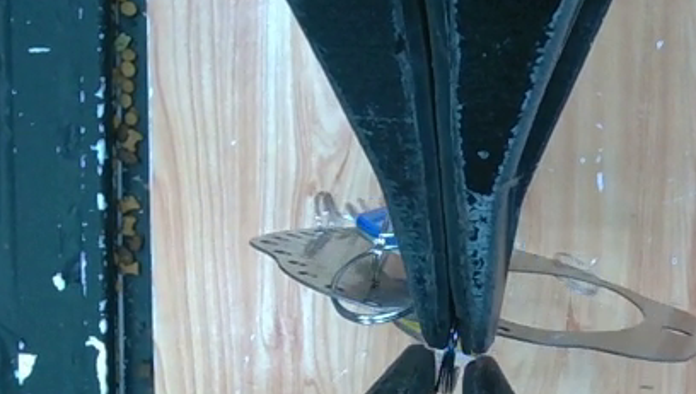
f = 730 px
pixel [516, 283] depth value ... 0.345 m
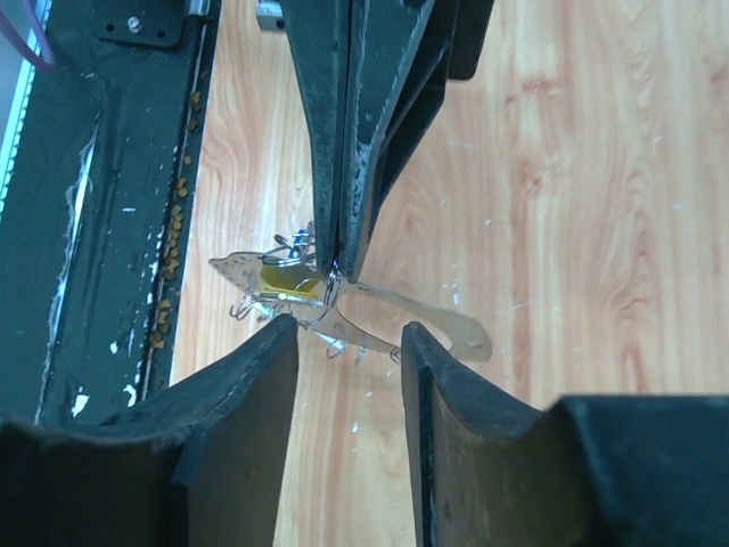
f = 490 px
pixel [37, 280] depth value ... 0.355 m
